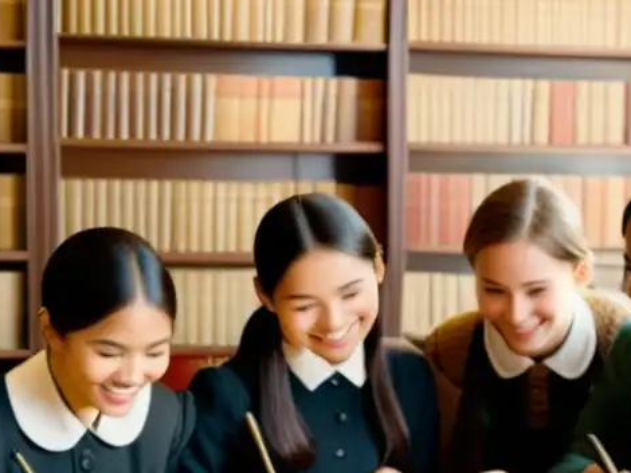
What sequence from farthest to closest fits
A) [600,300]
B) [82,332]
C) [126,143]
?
[126,143] → [600,300] → [82,332]

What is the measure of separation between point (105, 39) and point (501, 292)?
295 centimetres

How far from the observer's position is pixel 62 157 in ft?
17.5

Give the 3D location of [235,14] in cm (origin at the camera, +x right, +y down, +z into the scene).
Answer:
(-25, -71, 517)

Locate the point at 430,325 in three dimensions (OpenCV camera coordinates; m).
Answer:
(0.39, 0.30, 5.32)

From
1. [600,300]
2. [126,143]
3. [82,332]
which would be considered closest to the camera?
[82,332]

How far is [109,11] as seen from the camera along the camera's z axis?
5.10 meters

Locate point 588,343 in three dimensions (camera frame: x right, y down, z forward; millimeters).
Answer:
(446, 174, 2569)

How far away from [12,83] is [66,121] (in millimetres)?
204

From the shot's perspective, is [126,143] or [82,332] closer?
[82,332]

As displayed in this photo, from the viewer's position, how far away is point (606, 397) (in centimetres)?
243

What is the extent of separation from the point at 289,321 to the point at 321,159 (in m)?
3.08

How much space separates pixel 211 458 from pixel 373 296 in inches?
13.8

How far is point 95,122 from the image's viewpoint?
5.13m

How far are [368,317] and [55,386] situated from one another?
0.49m

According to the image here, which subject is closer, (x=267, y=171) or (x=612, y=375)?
(x=612, y=375)

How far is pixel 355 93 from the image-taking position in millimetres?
5276

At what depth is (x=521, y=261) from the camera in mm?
2455

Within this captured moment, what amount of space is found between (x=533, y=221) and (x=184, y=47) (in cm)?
304

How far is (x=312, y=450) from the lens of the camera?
2.45m

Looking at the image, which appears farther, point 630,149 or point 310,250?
point 630,149

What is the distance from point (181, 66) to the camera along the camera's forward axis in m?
5.39

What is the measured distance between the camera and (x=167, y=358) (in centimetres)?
220
